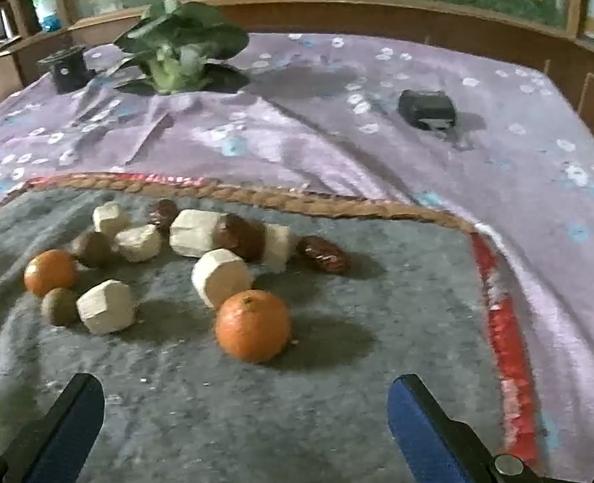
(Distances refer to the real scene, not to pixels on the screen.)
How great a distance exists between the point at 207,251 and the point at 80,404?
0.477ft

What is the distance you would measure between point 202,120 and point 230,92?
7.0cm

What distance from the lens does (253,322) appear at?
0.174 meters

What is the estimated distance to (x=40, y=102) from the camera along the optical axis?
51.2 centimetres

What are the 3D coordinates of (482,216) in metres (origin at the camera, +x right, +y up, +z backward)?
(0.135, 0.020, -0.276)

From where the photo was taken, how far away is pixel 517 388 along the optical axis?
0.557 ft

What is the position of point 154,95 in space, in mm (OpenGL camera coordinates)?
(-167, 180, -455)

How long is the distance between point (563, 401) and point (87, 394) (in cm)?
21.2

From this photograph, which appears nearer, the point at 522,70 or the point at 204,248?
the point at 204,248

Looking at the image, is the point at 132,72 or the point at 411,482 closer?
the point at 411,482

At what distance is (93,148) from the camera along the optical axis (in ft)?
1.211

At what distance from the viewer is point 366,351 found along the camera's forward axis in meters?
0.192

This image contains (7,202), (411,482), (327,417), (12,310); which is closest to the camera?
(411,482)

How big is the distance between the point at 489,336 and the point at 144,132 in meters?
0.348

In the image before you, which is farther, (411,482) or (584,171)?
(584,171)

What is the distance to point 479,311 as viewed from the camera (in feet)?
0.669

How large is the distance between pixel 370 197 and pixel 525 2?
4.156 feet

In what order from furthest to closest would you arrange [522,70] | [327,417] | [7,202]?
[522,70]
[7,202]
[327,417]

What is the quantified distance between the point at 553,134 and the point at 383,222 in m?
0.275

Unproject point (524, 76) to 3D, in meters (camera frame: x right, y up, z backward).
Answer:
(0.338, 0.242, -0.499)

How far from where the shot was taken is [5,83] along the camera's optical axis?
1.260m

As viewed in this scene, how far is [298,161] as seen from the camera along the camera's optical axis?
12.47 inches

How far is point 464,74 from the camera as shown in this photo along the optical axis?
493 mm
